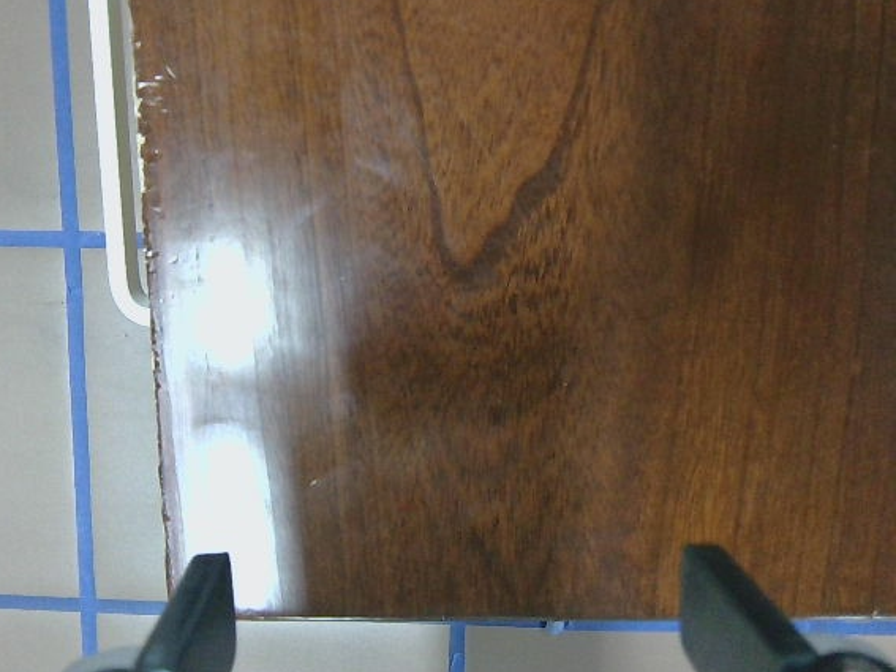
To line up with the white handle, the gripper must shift left.
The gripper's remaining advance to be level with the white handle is 13.2 cm.
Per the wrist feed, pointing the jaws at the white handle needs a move up.
